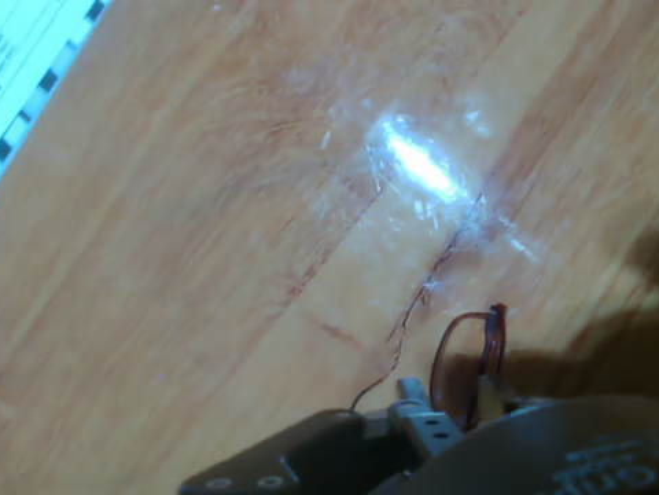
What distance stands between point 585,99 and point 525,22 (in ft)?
0.13

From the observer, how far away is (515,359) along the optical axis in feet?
0.87

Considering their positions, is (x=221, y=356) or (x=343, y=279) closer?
(x=343, y=279)

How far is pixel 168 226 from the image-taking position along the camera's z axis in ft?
1.02

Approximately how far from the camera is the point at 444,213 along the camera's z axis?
0.888 ft

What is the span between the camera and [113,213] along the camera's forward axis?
1.047ft

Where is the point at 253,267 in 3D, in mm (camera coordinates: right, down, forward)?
(-37, 10, 298)

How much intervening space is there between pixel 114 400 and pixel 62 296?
0.201 feet

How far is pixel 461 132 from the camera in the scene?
26.7 centimetres

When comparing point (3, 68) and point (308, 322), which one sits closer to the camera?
point (308, 322)

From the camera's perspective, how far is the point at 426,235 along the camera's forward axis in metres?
0.27

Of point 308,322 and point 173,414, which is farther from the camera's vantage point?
point 173,414

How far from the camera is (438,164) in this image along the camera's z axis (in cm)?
27.0

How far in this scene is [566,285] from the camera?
258mm

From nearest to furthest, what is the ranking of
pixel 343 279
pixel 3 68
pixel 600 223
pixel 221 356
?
pixel 600 223, pixel 343 279, pixel 221 356, pixel 3 68

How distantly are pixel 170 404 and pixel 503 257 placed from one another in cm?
17.9

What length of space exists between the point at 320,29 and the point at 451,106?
2.74 inches

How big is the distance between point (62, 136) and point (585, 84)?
25.4cm

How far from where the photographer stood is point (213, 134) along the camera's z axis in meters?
0.30

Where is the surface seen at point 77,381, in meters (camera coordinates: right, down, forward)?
(-0.132, 0.070, 0.330)

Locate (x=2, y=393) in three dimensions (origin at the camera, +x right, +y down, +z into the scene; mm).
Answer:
(-179, 80, 345)

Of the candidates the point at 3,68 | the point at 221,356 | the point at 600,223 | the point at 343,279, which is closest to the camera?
the point at 600,223

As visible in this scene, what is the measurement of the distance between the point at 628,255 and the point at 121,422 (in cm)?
25.5
